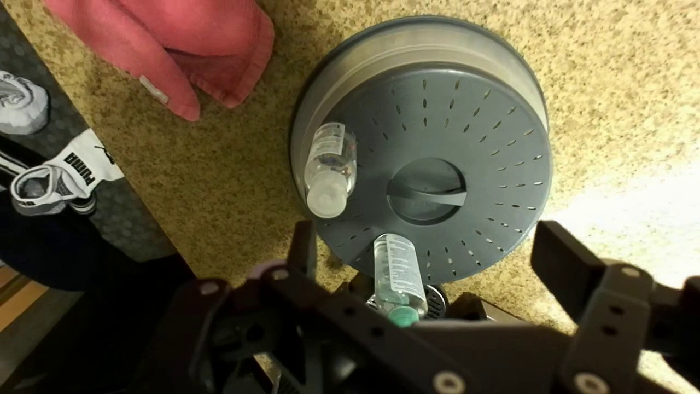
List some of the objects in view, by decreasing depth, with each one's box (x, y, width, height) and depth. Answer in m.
- white puma sock: [10, 129, 114, 87], 0.576 m
- white shoe: [0, 71, 49, 64], 0.527 m
- red cloth: [45, 0, 229, 121], 0.348 m
- gray round plastic lid: [290, 18, 262, 266], 0.327 m
- clear plastic bottle: [374, 234, 54, 93], 0.295 m
- clear plastic bottle: [304, 122, 53, 96], 0.248 m

